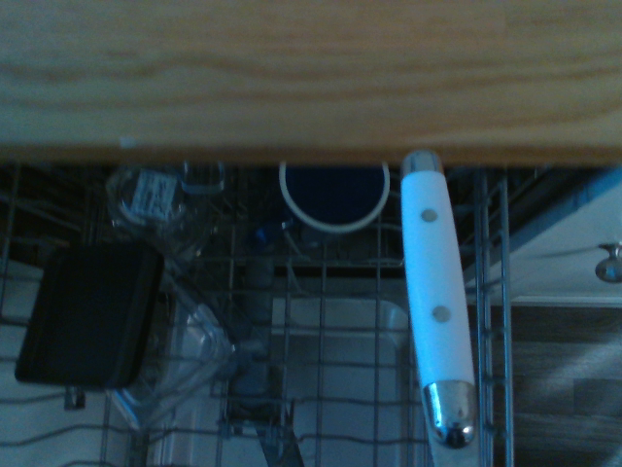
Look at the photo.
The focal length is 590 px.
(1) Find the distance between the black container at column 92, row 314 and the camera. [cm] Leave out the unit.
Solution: 40
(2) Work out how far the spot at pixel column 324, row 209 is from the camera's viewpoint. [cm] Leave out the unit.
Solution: 42
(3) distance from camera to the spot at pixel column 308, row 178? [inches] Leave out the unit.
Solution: 17
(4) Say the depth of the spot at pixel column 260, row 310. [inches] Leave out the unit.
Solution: 21
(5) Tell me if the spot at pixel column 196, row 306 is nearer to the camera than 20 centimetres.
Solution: No.
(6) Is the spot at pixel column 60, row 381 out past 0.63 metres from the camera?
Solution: No.
